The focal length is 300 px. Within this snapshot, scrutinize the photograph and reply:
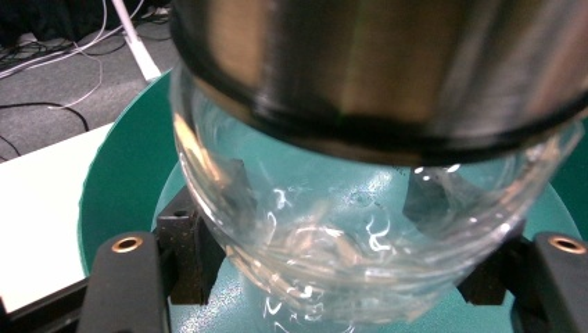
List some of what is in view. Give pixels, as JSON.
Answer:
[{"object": "brushed metal lid", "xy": [368, 70]}]

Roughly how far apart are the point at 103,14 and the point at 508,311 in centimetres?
197.7

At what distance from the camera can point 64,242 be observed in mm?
213

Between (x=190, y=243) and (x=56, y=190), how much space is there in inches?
9.18

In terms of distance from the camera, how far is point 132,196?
17.3cm

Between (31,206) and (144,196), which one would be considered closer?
(144,196)

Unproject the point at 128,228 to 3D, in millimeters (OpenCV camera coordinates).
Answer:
(-90, 33, 163)

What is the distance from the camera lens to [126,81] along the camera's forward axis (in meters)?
1.35

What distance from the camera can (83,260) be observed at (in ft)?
0.36

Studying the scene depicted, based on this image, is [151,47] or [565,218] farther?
[151,47]

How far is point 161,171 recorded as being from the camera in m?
0.20

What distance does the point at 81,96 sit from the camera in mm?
1289

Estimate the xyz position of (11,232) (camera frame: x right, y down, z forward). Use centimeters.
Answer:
(-20.4, 4.7, 21.6)

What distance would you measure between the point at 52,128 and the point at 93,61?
44.7 centimetres

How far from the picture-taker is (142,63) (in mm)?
1359

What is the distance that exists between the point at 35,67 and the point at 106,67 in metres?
0.33

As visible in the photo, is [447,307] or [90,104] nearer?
[447,307]

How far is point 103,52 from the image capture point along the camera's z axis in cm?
149.0
